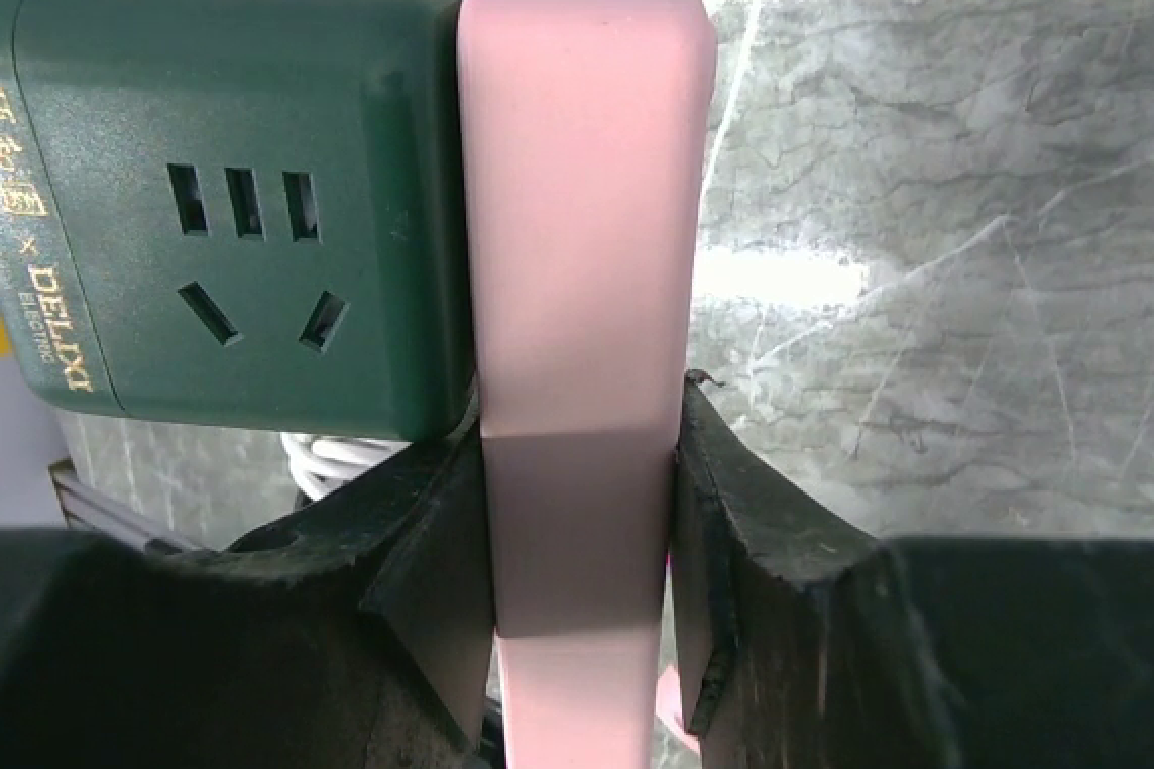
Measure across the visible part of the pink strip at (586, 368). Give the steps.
Physical size: about 2.6 cm
Edges: (479, 368), (684, 368)
Size in the image = 684 - 479 = 205 px
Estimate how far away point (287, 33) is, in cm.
8.1
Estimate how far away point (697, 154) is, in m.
0.089
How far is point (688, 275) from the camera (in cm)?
9.7
